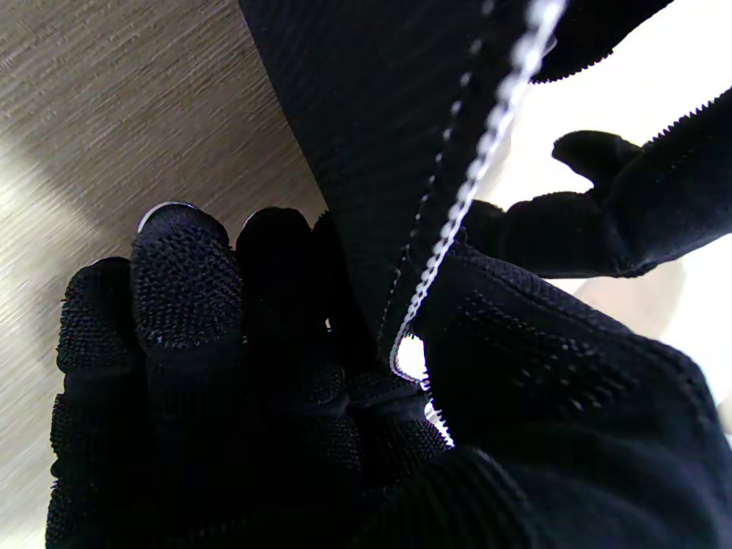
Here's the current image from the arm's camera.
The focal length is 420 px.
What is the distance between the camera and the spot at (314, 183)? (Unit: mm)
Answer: 128
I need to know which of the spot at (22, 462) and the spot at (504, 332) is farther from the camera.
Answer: spot at (22, 462)
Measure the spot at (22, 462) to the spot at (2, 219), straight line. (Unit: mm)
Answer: 79
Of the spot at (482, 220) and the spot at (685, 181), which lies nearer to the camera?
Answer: spot at (685, 181)
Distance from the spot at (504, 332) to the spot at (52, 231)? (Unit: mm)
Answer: 93
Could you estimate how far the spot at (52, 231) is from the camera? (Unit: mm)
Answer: 85
